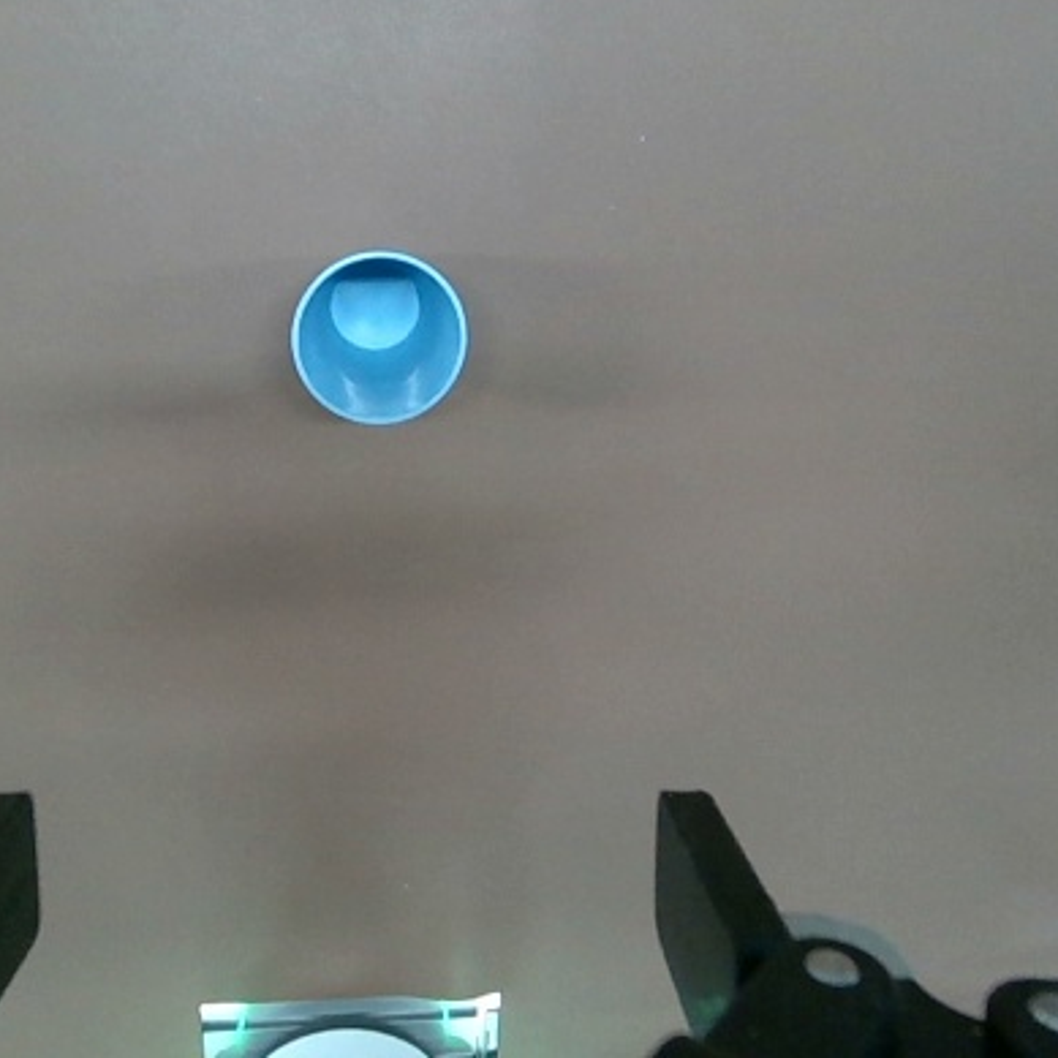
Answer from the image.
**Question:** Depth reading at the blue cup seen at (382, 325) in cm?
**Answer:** 57.0 cm

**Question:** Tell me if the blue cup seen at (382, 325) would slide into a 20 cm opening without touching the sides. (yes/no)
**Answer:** yes

